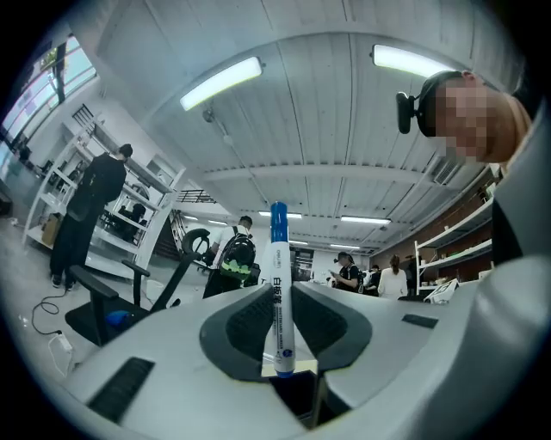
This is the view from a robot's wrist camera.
(1) Find the depth of the spot at pixel (394, 213). Measure in metres.
Solution: ~2.78 m
(2) For the spot at pixel (260, 204) and the spot at pixel (325, 115), whose distance to the camera is larger?
Solution: the spot at pixel (260, 204)
(3) How far apart are the spot at pixel (209, 143) and the spot at pixel (325, 115) in real space, point to point? Measure in metres.
Solution: ~2.10 m
(4) How distant is the spot at pixel (316, 212) from the spot at pixel (260, 204)? Measure in metres.
Solution: ~1.70 m
(5) Need depth of the spot at pixel (165, 233) from the camera. Measure in metres.
Solution: ~4.74 m
(6) Which is more close to camera, the spot at pixel (316, 212) or the spot at pixel (166, 135)?
Solution: the spot at pixel (166, 135)
(7) Along the viewing direction, how far away is the spot at pixel (209, 143)? Measure in metres.
Solution: ~2.16 m
